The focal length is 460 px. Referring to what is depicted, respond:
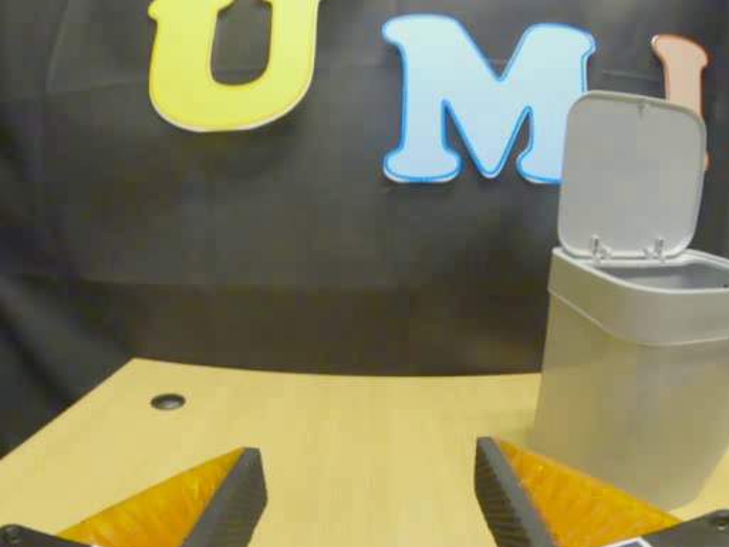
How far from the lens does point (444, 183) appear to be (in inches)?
27.90

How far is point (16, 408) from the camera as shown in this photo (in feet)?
2.578

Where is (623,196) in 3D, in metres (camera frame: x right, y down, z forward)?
(0.310, -0.101, 0.474)

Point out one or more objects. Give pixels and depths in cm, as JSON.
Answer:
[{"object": "desk", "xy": [365, 436], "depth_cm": 56.7}]

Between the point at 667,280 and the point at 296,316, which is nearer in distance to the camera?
the point at 667,280

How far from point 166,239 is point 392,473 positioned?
1.800ft

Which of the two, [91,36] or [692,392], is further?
[91,36]

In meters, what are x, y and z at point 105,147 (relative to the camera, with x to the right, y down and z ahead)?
(-0.451, -0.246, 0.672)

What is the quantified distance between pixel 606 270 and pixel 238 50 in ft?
2.199

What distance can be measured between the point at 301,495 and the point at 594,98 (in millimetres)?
601

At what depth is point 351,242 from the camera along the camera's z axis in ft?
2.397

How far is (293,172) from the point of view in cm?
70.2

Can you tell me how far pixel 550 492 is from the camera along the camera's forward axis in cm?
10.2

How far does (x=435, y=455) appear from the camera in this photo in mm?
521

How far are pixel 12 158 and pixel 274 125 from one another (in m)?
0.537

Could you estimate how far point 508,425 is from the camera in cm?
58.4

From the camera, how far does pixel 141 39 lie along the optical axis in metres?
0.630

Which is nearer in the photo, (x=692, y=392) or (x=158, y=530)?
(x=158, y=530)
